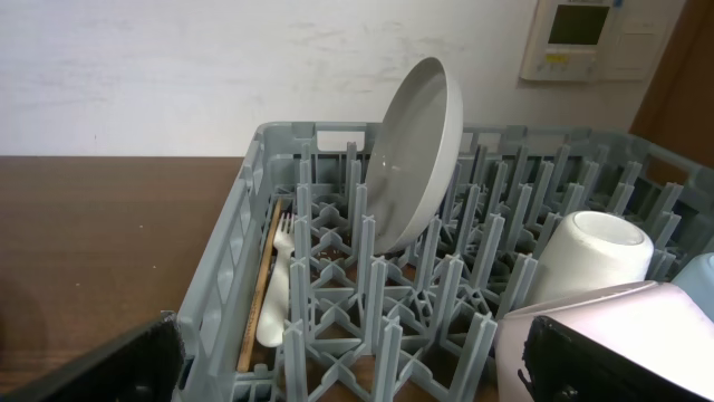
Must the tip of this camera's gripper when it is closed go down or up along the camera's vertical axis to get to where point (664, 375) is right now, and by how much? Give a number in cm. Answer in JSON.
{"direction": "down", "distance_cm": 3.9}

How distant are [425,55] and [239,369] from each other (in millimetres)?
500

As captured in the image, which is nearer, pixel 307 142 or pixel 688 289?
pixel 688 289

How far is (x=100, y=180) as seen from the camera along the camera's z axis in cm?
52.6

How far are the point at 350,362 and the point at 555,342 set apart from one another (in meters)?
0.203

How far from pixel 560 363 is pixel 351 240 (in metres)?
0.299

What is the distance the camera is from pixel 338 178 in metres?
0.497

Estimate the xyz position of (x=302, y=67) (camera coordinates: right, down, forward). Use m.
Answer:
(-0.078, -0.202, 0.554)

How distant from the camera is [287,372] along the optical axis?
20.1 cm

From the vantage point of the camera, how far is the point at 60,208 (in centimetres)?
45.7

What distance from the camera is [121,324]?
30.5 centimetres

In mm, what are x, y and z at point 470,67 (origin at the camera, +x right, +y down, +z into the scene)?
(186, -211, 575)

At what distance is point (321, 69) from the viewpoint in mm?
558

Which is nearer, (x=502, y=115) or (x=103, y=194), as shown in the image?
(x=103, y=194)

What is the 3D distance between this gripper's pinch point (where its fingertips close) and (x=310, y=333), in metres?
0.199

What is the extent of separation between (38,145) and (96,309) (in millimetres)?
419

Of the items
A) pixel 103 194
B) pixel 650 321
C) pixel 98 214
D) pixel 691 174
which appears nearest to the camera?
pixel 650 321

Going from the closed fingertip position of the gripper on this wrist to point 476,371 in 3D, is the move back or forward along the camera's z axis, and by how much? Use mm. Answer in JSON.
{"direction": "forward", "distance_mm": 123}

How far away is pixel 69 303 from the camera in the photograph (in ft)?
1.057

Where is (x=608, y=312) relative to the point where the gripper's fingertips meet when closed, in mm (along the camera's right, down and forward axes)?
(121, 19, 76)

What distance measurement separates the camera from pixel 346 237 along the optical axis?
40.6 centimetres

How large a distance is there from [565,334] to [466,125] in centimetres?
43.0

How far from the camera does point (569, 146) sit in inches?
17.89

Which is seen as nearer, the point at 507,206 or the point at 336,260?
the point at 336,260

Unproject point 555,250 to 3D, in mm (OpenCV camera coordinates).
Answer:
(147, 37, 263)

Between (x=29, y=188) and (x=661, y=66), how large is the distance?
3.263ft

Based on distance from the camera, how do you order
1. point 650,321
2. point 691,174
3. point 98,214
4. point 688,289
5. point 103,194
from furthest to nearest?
point 103,194 > point 98,214 > point 691,174 > point 688,289 > point 650,321
